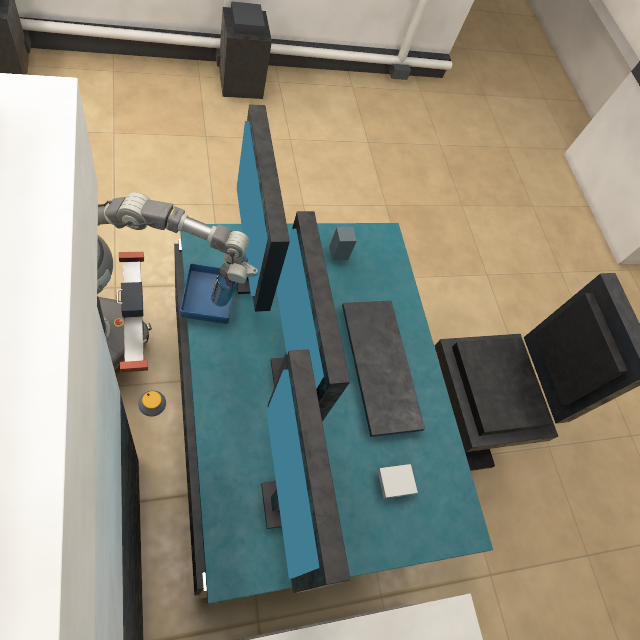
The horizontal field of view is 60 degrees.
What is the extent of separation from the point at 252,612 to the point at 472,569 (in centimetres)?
113.2

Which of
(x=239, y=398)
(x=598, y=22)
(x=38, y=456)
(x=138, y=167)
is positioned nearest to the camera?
(x=38, y=456)

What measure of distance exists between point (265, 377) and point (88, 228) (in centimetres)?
139.0

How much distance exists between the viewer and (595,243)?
4160mm

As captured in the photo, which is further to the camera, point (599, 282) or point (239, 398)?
point (599, 282)

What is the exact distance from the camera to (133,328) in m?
2.18

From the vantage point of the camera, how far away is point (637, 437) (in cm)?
341.9

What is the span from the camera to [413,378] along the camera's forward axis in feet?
7.80

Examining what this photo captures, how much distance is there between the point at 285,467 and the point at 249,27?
10.331 ft

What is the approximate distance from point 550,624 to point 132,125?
3.86m

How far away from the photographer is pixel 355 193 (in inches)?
152.48

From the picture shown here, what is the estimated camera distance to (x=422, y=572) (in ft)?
9.06

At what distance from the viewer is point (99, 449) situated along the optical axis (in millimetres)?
1286

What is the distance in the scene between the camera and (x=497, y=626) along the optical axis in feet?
8.92

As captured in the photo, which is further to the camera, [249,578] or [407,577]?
[407,577]

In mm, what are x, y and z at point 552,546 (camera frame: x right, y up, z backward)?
(1252, -1220, -2972)

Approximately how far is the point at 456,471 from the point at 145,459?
4.939 feet

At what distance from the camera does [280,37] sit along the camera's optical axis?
4194 mm

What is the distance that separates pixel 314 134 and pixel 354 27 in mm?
941

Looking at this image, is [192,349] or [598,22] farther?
[598,22]

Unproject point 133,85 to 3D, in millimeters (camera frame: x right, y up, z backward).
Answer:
(-1319, 1659, -3902)

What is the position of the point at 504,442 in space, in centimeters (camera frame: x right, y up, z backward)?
(88.4, -58.7, -264.2)

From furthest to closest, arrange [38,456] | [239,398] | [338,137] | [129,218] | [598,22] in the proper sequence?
[598,22], [338,137], [239,398], [129,218], [38,456]
